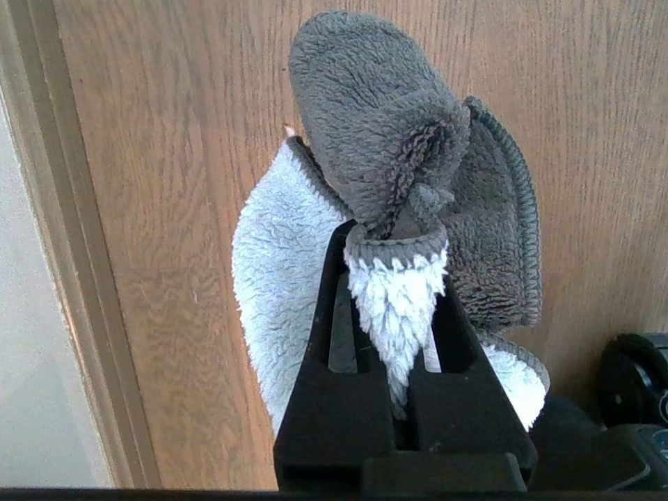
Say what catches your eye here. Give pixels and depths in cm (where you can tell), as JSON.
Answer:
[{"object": "grey-blue cloth", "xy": [383, 138]}, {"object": "floor", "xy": [173, 208], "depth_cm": 47.3}]

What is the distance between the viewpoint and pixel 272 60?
41.8 cm

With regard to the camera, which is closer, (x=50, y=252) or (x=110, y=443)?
(x=50, y=252)

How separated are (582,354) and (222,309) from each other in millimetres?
435

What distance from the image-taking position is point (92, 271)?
0.462 metres

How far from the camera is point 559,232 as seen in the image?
0.483 metres

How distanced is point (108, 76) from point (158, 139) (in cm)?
6.8

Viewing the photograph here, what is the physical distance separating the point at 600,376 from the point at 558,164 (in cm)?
26.0

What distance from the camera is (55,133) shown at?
0.402m

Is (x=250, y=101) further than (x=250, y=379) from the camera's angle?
No

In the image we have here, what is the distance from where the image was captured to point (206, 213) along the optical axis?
0.475 m

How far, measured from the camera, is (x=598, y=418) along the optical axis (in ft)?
1.741

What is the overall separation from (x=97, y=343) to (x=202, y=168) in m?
0.215

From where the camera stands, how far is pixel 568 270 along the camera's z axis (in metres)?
0.500

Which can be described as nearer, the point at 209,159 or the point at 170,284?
the point at 209,159

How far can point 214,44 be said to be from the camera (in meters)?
0.412

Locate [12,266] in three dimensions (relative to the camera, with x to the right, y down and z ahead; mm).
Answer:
(-266, 13, 377)

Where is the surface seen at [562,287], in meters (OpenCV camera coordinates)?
(0.258, 0.043, 0.509)
